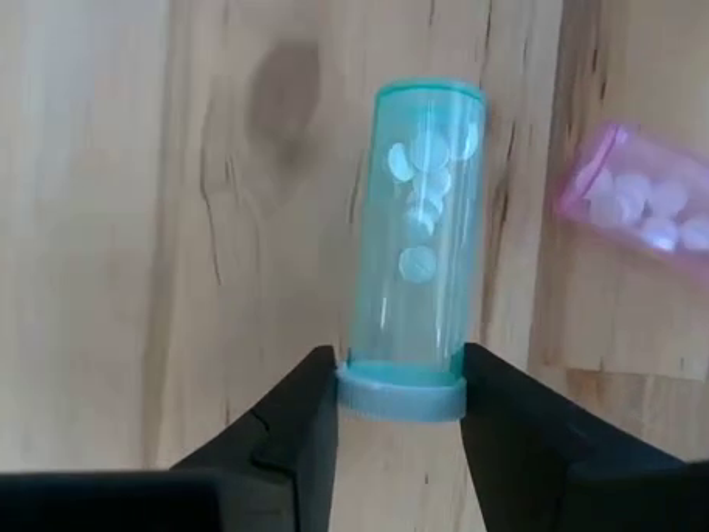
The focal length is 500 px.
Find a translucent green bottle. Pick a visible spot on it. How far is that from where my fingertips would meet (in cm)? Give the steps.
Where the fingertips would meet: at (401, 365), depth ≈ 10.9 cm
Translucent green bottle: at (413, 233), depth ≈ 10.1 cm
Forward = object depth − fingertip depth = 10.1 − 10.9 = -0.8 cm
Right of the fingertips ≈ 0.2 cm
Down from the fingertips ≈ -2.8 cm
Distance = √(forward² + right² + down²) = √((-0.8)² + 0.2² + (-2.8)²) = 2.9 cm
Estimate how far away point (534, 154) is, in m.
0.121
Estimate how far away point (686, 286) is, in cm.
12.1
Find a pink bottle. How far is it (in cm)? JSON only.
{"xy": [692, 225], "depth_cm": 11.8}
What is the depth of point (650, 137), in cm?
12.1
